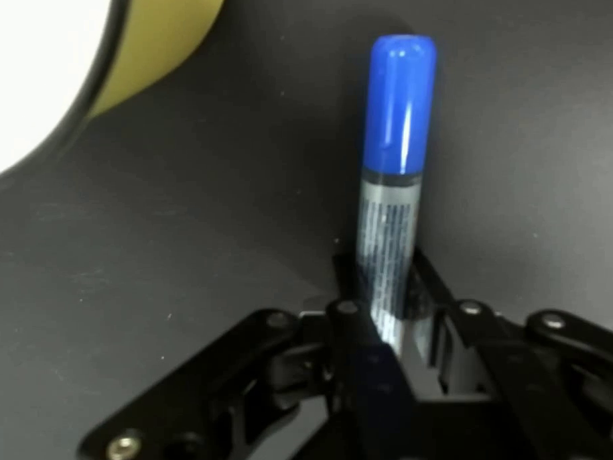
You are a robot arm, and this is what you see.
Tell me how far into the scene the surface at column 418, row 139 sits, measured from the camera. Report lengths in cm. 13.8 centimeters.
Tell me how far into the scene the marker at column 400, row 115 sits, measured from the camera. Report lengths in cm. 13.4 centimeters.
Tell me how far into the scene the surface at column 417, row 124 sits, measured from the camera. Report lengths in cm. 13.6 centimeters.
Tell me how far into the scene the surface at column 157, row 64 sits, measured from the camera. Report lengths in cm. 10.5 centimeters.
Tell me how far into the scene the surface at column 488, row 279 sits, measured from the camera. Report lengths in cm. 17.3 centimeters.
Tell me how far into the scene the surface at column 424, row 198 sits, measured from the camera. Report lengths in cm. 16.1 centimeters.
